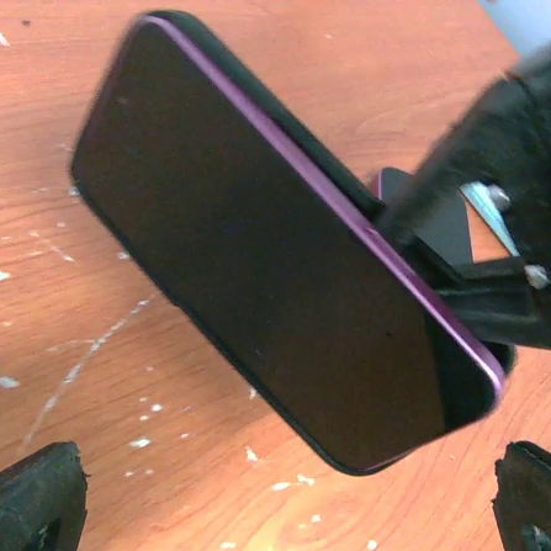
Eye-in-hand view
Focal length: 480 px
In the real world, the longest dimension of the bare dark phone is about 14.5cm.
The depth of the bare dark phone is 14.4cm.
